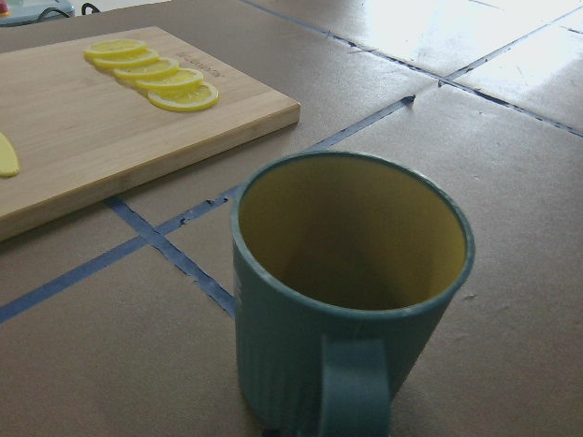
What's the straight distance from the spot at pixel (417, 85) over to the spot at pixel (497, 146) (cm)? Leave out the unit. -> 13.0
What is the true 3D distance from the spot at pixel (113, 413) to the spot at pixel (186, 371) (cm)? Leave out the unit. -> 3.5
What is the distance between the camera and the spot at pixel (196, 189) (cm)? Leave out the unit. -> 30.7
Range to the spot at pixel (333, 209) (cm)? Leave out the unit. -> 19.0
